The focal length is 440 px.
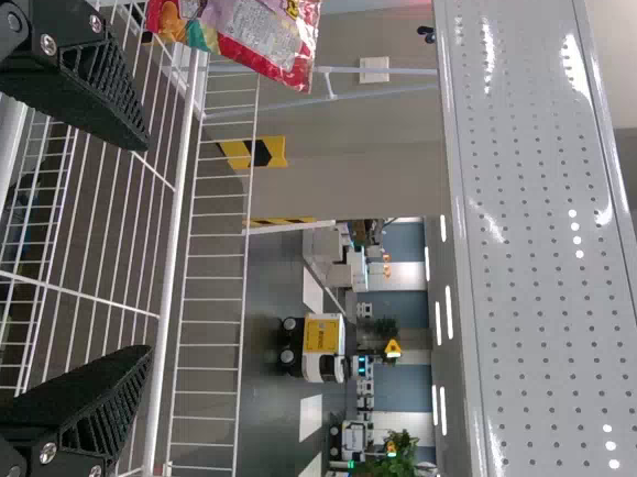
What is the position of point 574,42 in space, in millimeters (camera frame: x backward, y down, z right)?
(-554, -252, 327)

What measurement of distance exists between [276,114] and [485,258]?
1463mm

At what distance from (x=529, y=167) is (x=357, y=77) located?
1.42 meters

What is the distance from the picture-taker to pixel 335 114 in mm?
1756

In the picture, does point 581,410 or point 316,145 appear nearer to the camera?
point 581,410

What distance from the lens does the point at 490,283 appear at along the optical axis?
0.48m

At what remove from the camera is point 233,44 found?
1.818ft

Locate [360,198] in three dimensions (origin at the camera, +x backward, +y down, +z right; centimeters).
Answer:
(-209.2, -19.3, 20.0)

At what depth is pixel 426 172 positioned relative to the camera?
1.82 meters

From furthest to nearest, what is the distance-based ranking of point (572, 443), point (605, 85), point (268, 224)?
1. point (268, 224)
2. point (605, 85)
3. point (572, 443)

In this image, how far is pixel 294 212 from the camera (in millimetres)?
2282

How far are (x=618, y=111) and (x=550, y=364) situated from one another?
5.022 ft

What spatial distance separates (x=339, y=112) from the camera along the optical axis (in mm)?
1755

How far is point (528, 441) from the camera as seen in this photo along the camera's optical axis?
0.43 meters

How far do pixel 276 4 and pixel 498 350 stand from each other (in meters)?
0.51

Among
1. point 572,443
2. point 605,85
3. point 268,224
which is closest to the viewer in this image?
point 572,443

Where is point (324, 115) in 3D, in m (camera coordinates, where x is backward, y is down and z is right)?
(-1.762, -0.497, 0.022)

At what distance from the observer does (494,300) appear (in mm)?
471

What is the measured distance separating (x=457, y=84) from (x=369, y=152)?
1.16 m

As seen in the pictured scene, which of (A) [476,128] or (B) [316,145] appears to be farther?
(B) [316,145]

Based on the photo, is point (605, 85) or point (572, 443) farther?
point (605, 85)

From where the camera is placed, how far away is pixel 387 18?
1.85m

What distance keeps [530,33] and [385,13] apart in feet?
4.81
